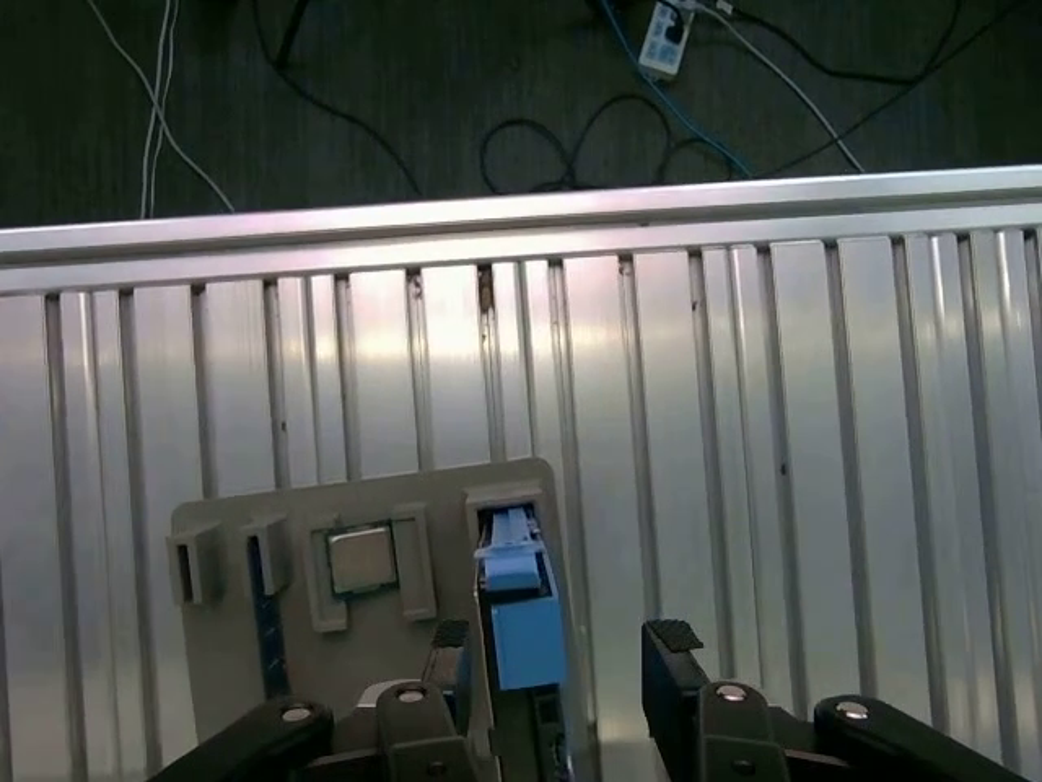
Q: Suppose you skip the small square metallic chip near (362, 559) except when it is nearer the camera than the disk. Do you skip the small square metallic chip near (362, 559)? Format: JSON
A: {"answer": "yes"}
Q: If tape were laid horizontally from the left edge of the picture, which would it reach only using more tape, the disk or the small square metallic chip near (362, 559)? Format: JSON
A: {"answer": "the disk"}
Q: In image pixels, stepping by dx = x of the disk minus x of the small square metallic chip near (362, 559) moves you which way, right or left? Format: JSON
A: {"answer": "right"}
